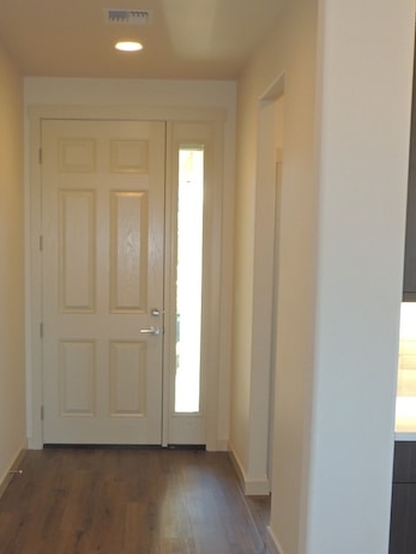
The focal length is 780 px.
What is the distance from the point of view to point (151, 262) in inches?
219

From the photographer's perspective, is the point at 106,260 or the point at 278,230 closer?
the point at 278,230

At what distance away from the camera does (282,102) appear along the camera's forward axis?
14.1 ft

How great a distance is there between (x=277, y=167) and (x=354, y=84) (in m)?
2.22

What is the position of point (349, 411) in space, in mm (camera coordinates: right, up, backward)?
(441, -423, -2429)

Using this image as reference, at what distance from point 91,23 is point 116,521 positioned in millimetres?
2639

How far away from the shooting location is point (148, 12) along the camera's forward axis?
12.9 ft

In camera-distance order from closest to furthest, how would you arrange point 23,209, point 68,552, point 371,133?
1. point 371,133
2. point 68,552
3. point 23,209

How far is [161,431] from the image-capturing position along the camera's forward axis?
18.5 ft

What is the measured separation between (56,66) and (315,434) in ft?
11.6

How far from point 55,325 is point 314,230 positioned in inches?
136

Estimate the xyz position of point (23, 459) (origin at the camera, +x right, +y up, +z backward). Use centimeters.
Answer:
(-129, -127, -525)

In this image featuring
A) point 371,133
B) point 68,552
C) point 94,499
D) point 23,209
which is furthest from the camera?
point 23,209

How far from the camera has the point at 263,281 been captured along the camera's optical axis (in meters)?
4.62

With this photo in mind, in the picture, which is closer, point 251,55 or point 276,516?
point 276,516

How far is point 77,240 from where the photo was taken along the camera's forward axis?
554cm

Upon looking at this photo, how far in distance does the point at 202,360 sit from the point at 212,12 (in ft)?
8.41

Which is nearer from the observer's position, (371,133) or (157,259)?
(371,133)

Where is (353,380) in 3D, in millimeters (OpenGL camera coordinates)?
(449, -324, -2426)

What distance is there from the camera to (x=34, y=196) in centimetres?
550

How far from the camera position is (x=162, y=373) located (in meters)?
5.61

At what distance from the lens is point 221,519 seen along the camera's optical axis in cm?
424

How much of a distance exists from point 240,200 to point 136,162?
82cm
